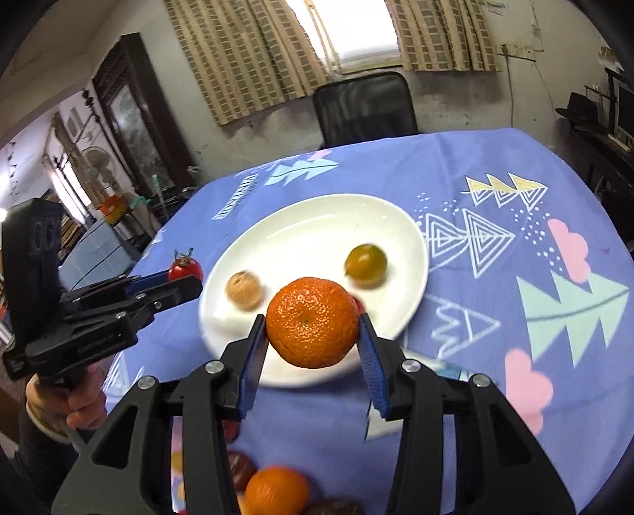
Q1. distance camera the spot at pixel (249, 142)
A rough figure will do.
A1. The distance between the camera and the spot at pixel (249, 142) comes out to 135 cm.

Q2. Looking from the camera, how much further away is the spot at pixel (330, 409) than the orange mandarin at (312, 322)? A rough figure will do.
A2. Taking the orange mandarin at (312, 322) as the reference, the spot at pixel (330, 409) is farther away by 7 cm.

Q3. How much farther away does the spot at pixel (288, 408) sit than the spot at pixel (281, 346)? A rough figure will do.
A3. The spot at pixel (288, 408) is more remote from the camera than the spot at pixel (281, 346) by 8 cm.

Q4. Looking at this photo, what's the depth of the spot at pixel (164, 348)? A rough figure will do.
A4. The spot at pixel (164, 348) is at a depth of 27 cm.

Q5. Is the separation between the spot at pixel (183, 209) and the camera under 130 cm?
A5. yes

